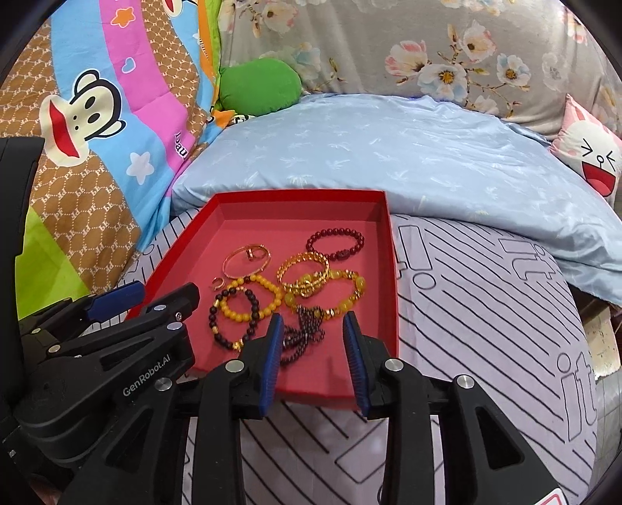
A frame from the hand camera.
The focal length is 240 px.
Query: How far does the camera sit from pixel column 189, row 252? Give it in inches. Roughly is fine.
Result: 11 in, roughly.
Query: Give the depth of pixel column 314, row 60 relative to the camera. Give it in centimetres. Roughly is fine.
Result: Estimated at 75 cm.
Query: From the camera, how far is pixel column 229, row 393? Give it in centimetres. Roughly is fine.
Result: It's 6 cm away.
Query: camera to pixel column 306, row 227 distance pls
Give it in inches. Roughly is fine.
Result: Roughly 13 in from the viewpoint.
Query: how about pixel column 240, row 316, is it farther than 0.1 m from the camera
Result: Yes.
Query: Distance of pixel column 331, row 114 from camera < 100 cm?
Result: Yes.
